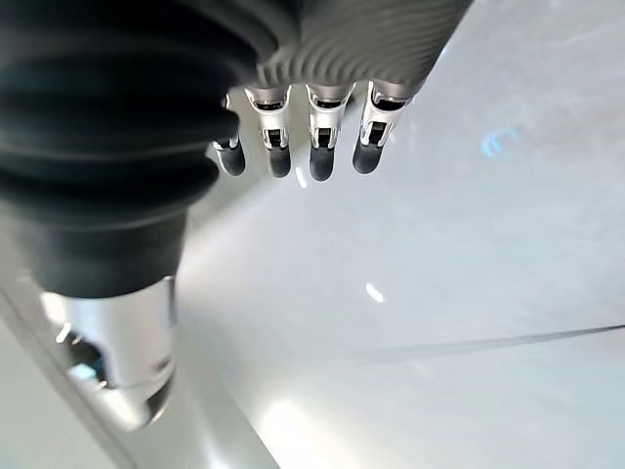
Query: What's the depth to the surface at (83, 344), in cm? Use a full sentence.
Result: The surface at (83, 344) lies at roughly 9.2 cm from the camera.
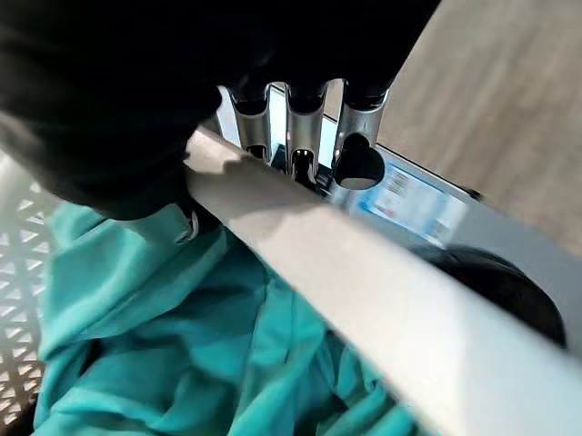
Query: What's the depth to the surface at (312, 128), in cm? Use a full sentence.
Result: The surface at (312, 128) lies at roughly 11.6 cm from the camera.
